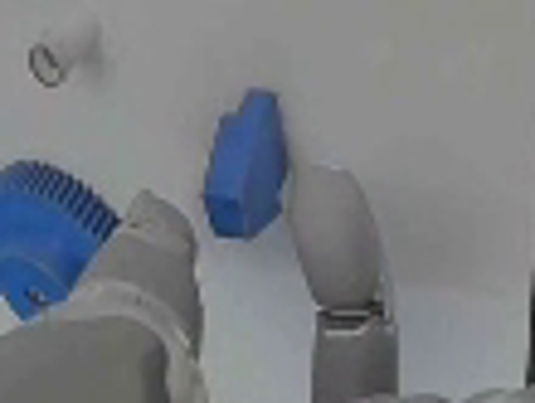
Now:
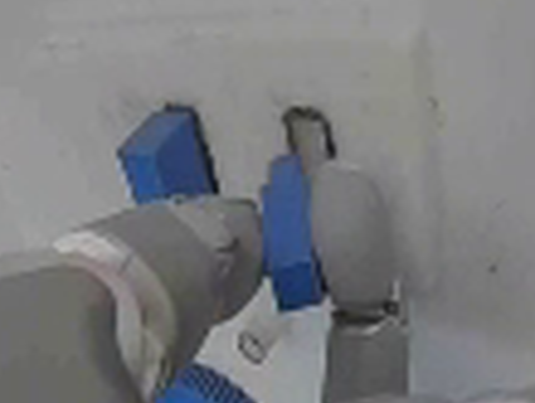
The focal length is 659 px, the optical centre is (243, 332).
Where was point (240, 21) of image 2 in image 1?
out of view
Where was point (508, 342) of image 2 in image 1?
out of view
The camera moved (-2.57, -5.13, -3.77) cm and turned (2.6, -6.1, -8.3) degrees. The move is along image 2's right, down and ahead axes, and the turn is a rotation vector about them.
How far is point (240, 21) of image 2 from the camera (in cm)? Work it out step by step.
Same point in image 1: out of view, so can't triangulate
Depth ≈ 13.5 cm
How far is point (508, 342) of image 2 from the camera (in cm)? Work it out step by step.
Same point in image 1: out of view, so can't triangulate
Depth ≈ 14.8 cm
